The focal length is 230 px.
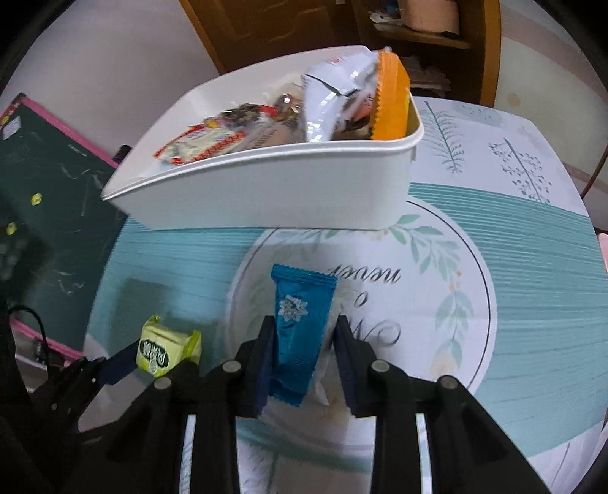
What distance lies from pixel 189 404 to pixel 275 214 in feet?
0.462

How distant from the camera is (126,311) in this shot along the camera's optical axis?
20.7 centimetres

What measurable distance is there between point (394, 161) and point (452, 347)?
11.7cm

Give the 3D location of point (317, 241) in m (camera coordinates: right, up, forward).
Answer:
(0.010, 0.016, 0.181)

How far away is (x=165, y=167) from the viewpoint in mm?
203

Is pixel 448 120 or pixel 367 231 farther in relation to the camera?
pixel 448 120

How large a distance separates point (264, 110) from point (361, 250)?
20.1cm

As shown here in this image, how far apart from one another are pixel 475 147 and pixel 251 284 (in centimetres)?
27.3

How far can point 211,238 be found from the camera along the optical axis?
21.4 cm

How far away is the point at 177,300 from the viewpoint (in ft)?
0.633

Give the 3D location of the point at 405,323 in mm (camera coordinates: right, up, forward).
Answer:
(65, -40, 137)

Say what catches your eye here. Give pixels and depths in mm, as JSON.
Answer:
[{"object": "tablecloth", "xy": [494, 266], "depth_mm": 132}]

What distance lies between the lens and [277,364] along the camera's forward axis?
4.04 inches

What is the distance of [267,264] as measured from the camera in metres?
0.184

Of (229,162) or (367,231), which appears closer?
(229,162)

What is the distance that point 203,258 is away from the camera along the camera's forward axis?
20.6 centimetres

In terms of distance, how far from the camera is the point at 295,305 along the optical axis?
0.360ft
